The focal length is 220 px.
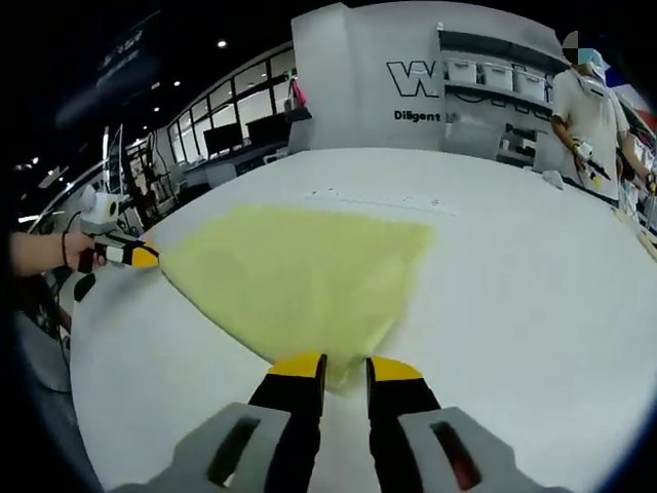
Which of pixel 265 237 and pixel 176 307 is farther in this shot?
pixel 265 237

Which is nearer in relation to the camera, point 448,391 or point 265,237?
point 448,391

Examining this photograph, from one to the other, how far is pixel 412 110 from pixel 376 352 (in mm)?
2550

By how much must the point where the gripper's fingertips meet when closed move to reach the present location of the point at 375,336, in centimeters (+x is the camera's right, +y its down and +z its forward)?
(1.2, -0.2, 1.2)

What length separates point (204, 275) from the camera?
0.717ft

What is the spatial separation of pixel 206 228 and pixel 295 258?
0.219m

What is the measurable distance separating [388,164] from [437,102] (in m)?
2.027

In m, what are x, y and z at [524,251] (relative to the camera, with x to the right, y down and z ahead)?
(0.226, -0.008, 0.198)

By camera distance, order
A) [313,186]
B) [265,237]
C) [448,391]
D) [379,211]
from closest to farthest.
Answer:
[448,391], [265,237], [379,211], [313,186]

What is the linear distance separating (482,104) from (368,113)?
4.368ft

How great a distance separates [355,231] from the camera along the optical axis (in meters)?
0.261

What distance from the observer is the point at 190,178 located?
82.78 inches

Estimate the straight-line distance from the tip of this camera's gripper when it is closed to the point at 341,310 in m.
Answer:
0.037

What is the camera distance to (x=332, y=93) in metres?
2.034

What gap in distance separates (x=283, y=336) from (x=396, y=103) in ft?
8.491

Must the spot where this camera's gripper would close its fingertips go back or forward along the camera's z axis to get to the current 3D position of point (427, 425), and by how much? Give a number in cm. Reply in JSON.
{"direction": "back", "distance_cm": 8.0}

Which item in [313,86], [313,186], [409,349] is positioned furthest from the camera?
[313,86]

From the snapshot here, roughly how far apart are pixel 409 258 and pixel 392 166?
1.364 feet

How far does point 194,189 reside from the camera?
2061 mm

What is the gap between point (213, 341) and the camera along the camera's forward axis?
15.2cm

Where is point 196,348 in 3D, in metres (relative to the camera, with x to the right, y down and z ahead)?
(-0.125, 0.079, 0.145)

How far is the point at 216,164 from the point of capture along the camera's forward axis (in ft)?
6.064

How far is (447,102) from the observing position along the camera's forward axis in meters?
1.647

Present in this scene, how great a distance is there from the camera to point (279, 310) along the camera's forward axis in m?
0.166

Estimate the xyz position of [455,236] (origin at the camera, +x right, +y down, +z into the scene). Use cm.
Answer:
(13.9, -2.6, 23.8)

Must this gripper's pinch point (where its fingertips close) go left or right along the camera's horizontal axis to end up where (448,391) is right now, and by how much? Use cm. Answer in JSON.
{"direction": "right", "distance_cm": 5.5}
